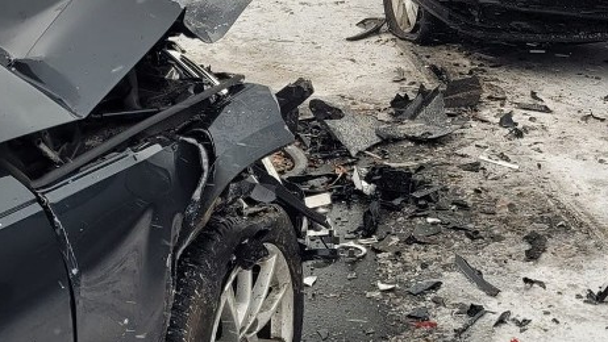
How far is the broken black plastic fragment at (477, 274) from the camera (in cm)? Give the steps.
Endpoints: (455, 256), (497, 296)
Physical size ≈ 21.1 cm
Apparent size = sqrt((497 - 455)^2 + (296 - 256)^2) = 58 px
Focal length ≈ 1020 px
Depth = focal length * physical size / apparent size = 1020 * 21.1 / 58 = 371.1 cm
